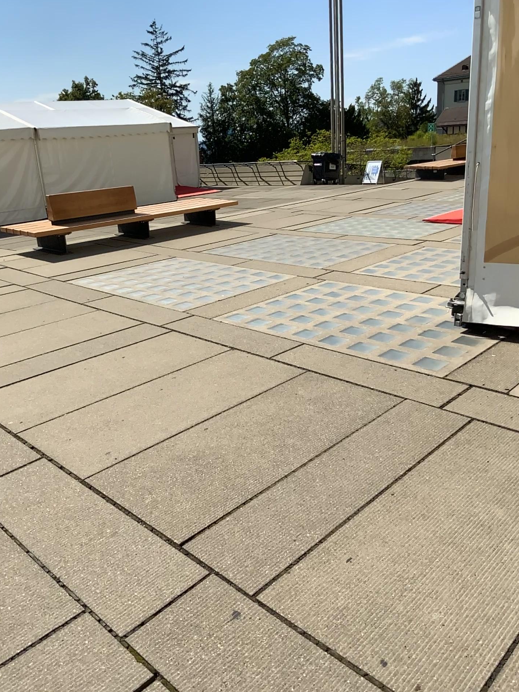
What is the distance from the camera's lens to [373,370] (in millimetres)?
3937

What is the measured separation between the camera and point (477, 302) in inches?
168

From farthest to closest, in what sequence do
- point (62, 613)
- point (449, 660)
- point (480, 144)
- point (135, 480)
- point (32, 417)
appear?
point (480, 144)
point (32, 417)
point (135, 480)
point (62, 613)
point (449, 660)

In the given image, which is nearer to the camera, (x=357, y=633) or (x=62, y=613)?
(x=357, y=633)

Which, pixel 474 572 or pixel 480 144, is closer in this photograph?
pixel 474 572

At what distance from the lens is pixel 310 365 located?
414 cm

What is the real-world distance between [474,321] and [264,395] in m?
1.77

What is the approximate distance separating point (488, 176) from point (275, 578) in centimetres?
310

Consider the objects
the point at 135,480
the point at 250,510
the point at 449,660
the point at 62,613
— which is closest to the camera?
the point at 449,660

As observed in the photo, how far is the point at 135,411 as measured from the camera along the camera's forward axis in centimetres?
349

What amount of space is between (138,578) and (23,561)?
1.58ft

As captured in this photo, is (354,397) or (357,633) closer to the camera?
(357,633)

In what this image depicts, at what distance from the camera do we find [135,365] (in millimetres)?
4229

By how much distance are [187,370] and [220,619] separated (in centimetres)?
230

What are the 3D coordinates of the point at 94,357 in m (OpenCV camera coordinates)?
(-1.28, 0.09, 4.50)

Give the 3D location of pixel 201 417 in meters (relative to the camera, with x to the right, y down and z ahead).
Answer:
(-0.34, 0.41, 3.38)

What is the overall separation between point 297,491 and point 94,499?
916mm

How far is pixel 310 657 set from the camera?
1.75 meters

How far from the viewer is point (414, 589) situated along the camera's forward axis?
2.02 metres

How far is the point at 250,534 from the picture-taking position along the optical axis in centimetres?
234

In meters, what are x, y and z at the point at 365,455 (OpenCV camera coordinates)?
(0.52, 0.54, 2.88)

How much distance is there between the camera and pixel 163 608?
2.00 m

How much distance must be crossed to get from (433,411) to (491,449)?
47cm
